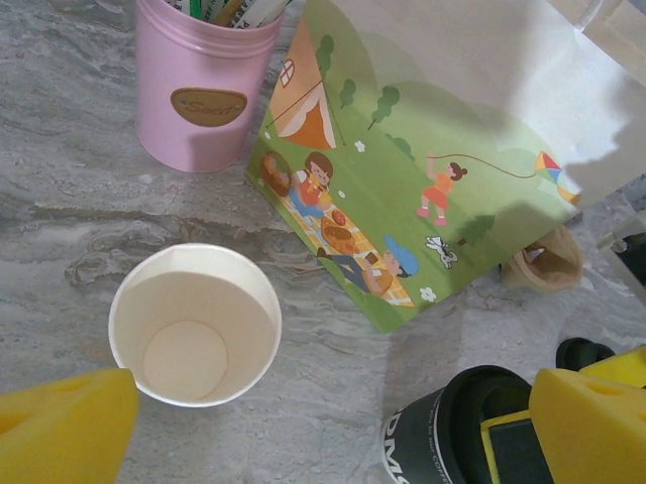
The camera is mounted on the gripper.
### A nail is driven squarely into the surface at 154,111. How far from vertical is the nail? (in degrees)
90

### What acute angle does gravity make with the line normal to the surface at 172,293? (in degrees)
88

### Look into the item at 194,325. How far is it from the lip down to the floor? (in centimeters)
10.5

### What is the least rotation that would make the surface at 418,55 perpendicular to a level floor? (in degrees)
1

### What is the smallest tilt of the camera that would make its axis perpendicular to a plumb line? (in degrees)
54

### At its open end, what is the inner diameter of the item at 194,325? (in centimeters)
7.9

